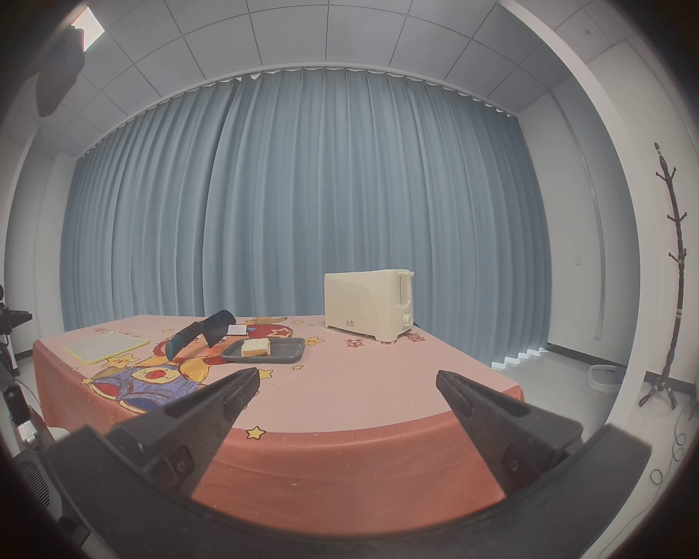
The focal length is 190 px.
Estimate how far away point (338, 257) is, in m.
1.225
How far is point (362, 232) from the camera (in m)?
1.232
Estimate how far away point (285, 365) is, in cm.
30.2
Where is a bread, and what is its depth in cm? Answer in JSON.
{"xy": [253, 348], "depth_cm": 31.0}
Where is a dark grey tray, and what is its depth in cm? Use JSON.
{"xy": [285, 350], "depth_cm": 35.6}
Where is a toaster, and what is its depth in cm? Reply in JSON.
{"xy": [370, 303], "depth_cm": 42.3}
